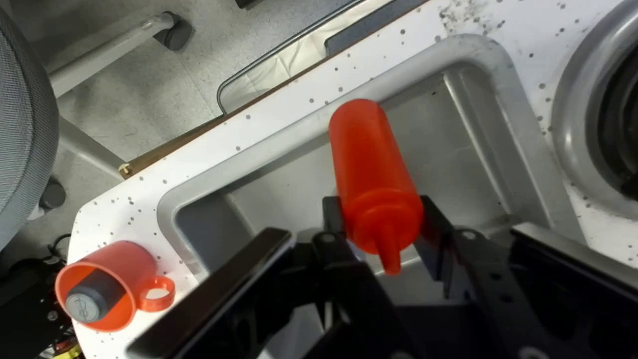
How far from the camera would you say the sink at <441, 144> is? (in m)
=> Close to 0.289 metres.
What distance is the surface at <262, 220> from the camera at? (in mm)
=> 337 millimetres from the camera.
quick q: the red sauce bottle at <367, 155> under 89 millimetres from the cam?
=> no
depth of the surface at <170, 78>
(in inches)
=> Approximately 32.3 inches.
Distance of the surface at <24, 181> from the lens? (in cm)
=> Roughly 42.3 centimetres.
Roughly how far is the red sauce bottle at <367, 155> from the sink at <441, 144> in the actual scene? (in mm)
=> That's roughly 143 millimetres.
